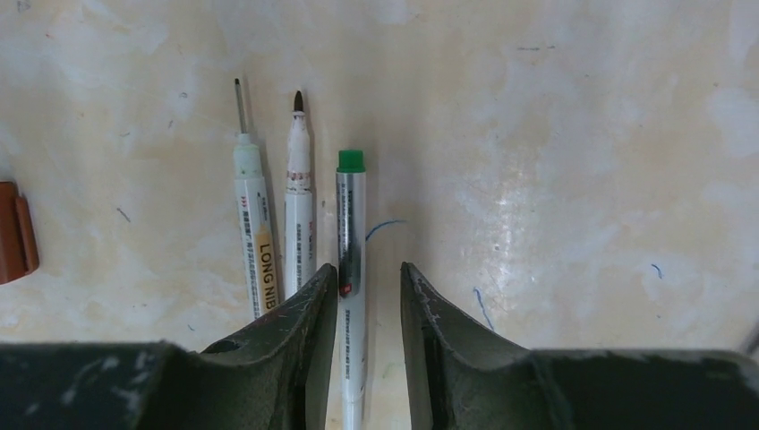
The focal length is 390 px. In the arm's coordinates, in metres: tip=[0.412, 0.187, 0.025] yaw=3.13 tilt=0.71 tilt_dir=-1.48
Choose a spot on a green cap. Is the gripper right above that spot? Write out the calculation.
Green cap: at (352, 156)
Going straight down, the gripper lands at: (369, 269)
Gap right in the image: about -0.005 m
Gap up in the image: about 0.043 m
Image right, in the arm's axes = (cos(yaw), sin(yaw)) = (cos(3.13), sin(3.13)) = (-1.000, 0.012)
Image up, in the arm's axes = (-sin(yaw), cos(yaw)) = (-0.012, -1.000)
Move = gap right * image right + gap up * image up = -0.005 * (-1.000, 0.012) + 0.043 * (-0.012, -1.000) = (0.004, -0.043) m
New position = tip + move = (0.412, 0.187) + (0.004, -0.043) = (0.416, 0.144) m
Length of the move = sqrt(0.004^2 + (-0.043)^2) = 0.043 m
Lined up (within 0.02 m)? 0.043 >= 0.02, so no
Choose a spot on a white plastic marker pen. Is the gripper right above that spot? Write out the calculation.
White plastic marker pen: at (260, 254)
Going straight down, the gripper lands at: (369, 269)
Gap right in the image: about -0.041 m
Gap up in the image: about 0.007 m
Image right, in the arm's axes = (cos(yaw), sin(yaw)) = (cos(3.13), sin(3.13)) = (-1.000, 0.012)
Image up, in the arm's axes = (-sin(yaw), cos(yaw)) = (-0.012, -1.000)
Move = gap right * image right + gap up * image up = -0.041 * (-1.000, 0.012) + 0.007 * (-0.012, -1.000) = (0.041, -0.007) m
New position = tip + move = (0.412, 0.187) + (0.041, -0.007) = (0.453, 0.180) m
Length of the move = sqrt(0.041^2 + (-0.007)^2) = 0.042 m
Lined up (within 0.02 m)? 0.042 >= 0.02, so no
